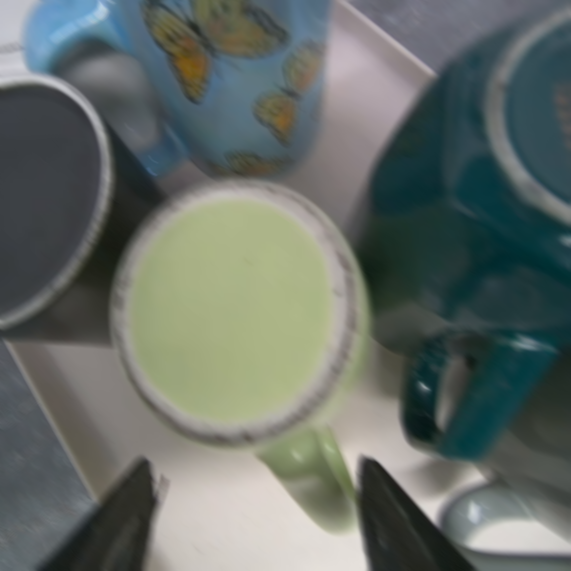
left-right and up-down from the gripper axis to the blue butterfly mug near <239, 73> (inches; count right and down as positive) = [-0.2, -4.0]
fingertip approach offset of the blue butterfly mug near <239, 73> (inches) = 2.9
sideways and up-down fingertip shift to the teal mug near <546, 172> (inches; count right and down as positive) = [2.2, -3.1]
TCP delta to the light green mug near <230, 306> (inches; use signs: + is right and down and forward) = [-0.2, -2.0, 0.1]
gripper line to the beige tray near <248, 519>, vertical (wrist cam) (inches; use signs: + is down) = 3.1
